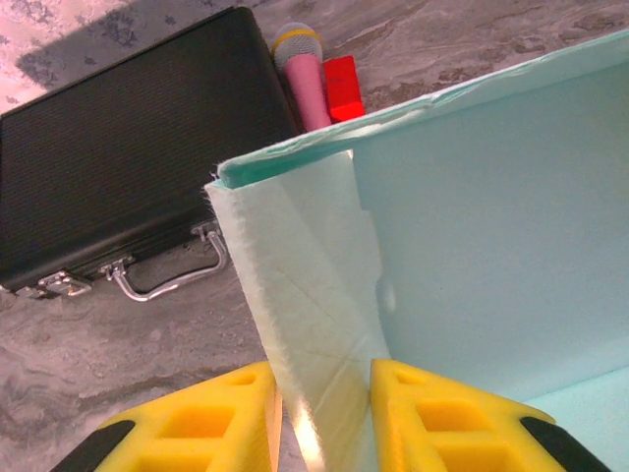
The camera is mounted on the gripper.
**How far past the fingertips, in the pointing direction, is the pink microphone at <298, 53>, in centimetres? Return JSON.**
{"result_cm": 34}

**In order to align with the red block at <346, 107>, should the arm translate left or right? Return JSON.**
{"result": "right"}

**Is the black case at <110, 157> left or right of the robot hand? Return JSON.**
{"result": "left"}

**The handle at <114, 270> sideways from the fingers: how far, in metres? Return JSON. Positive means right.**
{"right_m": -0.19}

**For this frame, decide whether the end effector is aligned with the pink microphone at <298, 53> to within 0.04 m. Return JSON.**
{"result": false}

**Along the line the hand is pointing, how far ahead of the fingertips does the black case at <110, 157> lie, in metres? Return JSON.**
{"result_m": 0.27}

